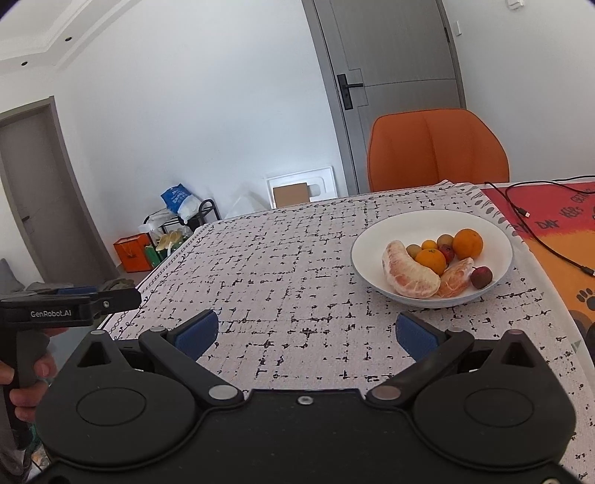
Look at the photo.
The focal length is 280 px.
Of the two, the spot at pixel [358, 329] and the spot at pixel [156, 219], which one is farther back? spot at pixel [156, 219]
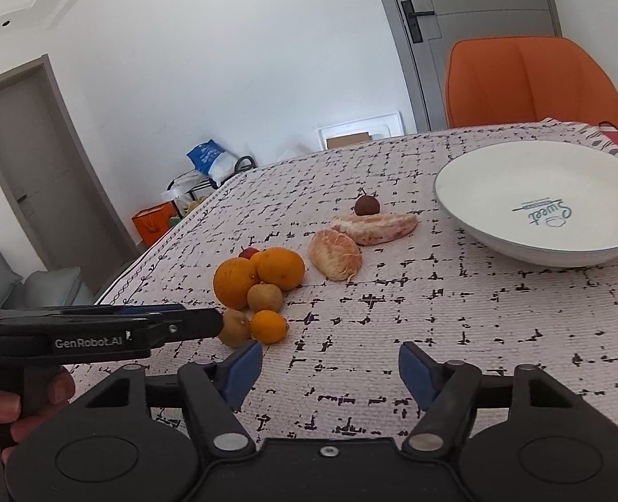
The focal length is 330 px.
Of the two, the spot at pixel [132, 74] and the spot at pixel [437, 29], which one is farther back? spot at pixel [132, 74]
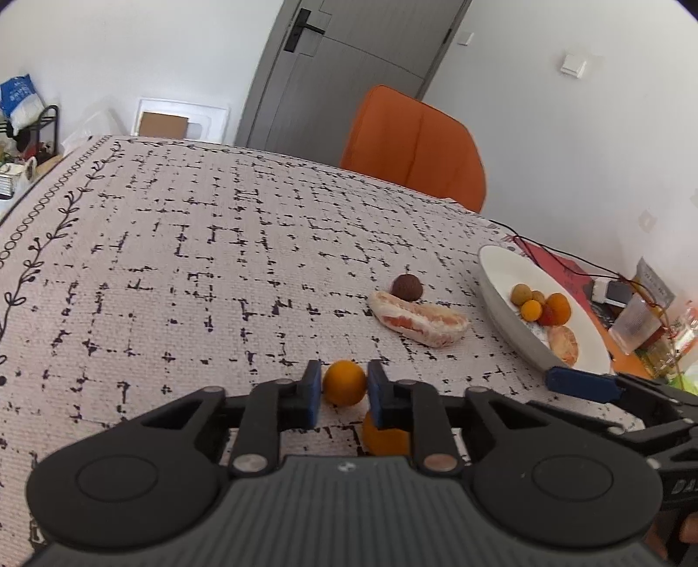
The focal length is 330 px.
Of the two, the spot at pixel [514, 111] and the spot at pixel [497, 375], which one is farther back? spot at pixel [514, 111]
